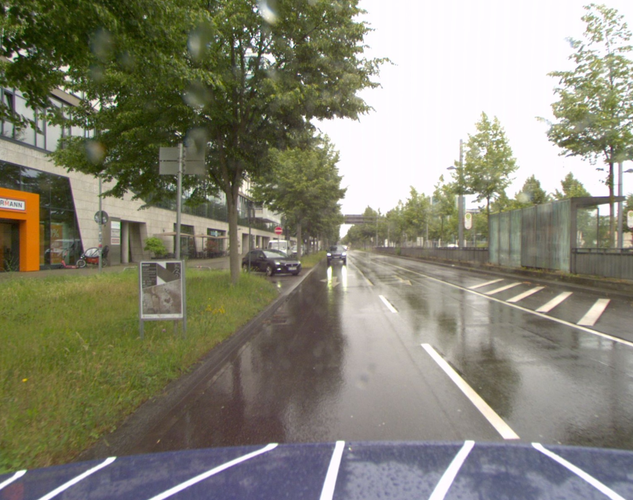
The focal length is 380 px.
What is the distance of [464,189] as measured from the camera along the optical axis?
2157cm

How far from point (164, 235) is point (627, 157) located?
113 ft

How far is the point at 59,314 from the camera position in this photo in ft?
26.5

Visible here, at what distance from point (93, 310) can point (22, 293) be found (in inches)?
106

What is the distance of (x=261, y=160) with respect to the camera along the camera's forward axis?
12615mm

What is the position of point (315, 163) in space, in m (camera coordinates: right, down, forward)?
(0.07, -6.37, 28.18)

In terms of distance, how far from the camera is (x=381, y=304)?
1080 cm

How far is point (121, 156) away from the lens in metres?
11.9

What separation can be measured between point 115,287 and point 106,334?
260 inches

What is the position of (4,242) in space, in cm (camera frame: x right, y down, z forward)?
(-1565, -37, 2044)

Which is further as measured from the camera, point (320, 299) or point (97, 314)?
point (320, 299)

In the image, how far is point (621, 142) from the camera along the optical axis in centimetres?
984

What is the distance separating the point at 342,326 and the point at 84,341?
14.9ft

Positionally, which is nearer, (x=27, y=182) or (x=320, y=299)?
(x=320, y=299)

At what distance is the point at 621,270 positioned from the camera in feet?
33.8

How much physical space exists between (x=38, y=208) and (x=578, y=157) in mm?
24535

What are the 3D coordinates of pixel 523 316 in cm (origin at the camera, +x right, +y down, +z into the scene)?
(474, 151, 840)

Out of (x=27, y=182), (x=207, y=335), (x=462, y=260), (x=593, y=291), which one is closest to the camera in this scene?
(x=207, y=335)

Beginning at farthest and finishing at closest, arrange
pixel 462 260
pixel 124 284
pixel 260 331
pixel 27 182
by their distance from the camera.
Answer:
1. pixel 27 182
2. pixel 462 260
3. pixel 124 284
4. pixel 260 331

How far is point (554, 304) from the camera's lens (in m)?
9.79

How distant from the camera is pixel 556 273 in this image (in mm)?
13590

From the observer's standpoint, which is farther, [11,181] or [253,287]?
[11,181]

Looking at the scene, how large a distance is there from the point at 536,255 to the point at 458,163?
8.63 meters
